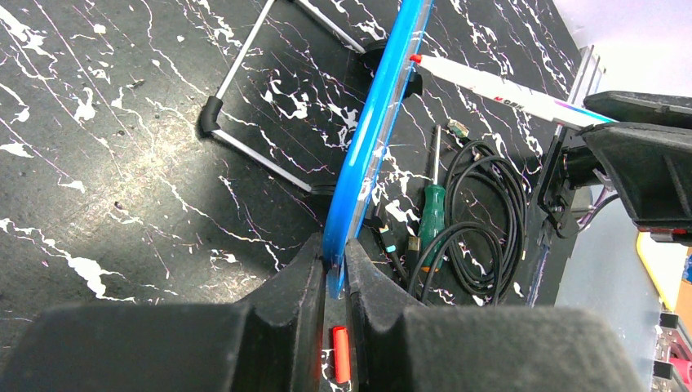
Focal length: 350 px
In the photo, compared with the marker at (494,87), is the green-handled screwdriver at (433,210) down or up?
down
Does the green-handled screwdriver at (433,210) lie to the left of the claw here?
no
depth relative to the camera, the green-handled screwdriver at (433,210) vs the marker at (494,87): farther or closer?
farther
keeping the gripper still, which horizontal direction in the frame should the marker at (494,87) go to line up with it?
left
